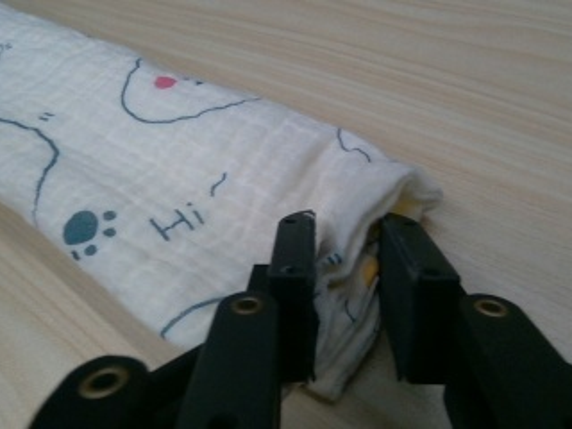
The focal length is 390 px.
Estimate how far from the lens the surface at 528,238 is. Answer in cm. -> 11.0 cm
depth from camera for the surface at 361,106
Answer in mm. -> 150 mm
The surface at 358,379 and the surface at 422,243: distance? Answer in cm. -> 3.5 cm
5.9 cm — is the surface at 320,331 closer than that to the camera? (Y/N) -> N
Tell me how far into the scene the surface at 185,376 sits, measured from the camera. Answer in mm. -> 64 mm
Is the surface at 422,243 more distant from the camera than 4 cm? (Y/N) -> Y
